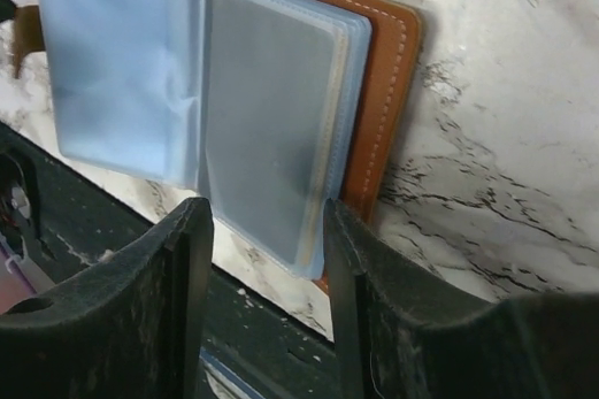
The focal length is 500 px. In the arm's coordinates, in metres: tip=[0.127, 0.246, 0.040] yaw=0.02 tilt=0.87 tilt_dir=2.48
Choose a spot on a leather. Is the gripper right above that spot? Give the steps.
Leather: at (397, 24)
Where the gripper would land: (302, 190)
Gap right in the picture ≈ 0.028 m
Gap up in the picture ≈ 0.054 m
Picture right, in the arm's axes = (cos(yaw), sin(yaw)) = (cos(0.02), sin(0.02)) = (1.000, 0.020)
Picture up, in the arm's axes = (-sin(yaw), cos(yaw)) = (-0.020, 1.000)
Move = gap right × picture right + gap up × picture up = 0.028 × (1.000, 0.020) + 0.054 × (-0.020, 1.000) = (0.027, 0.055) m
New position = tip + move = (0.127, 0.246) + (0.027, 0.055) = (0.154, 0.301) m
Length of the move = √(0.027² + 0.055²) = 0.061 m
Lined up (within 0.02 m)? 0.061 ≥ 0.02, so no
